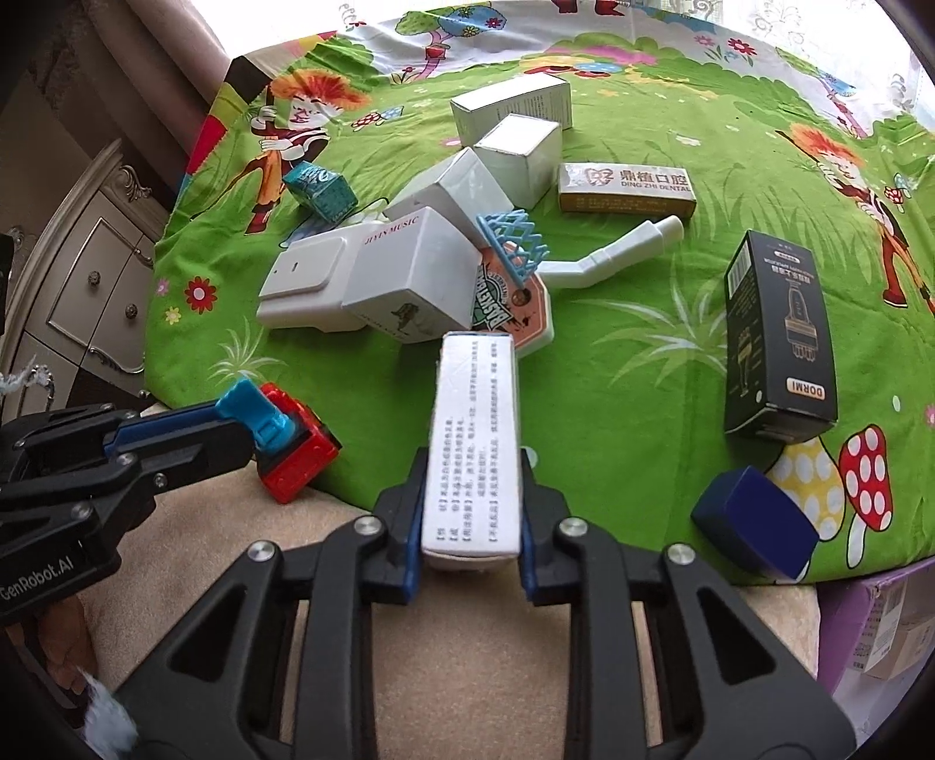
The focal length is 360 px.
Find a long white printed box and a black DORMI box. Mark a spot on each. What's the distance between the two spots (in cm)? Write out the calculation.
Long white printed box: pixel (472, 515), depth ≈ 8.1 cm
Black DORMI box: pixel (781, 360), depth ≈ 9.2 cm
Gap across the image ≈ 11.4 cm
Depth gap = 9.2 − 8.1 = 1.1 cm
Straight-line distance = √(gap across the image² + depth gap²) = √(11.4² + 1.1²) = 11.5 cm
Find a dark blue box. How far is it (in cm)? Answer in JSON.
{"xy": [741, 513], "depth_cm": 8.7}
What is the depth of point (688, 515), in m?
0.113
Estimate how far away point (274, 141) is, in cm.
29.0
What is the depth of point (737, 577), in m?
0.095
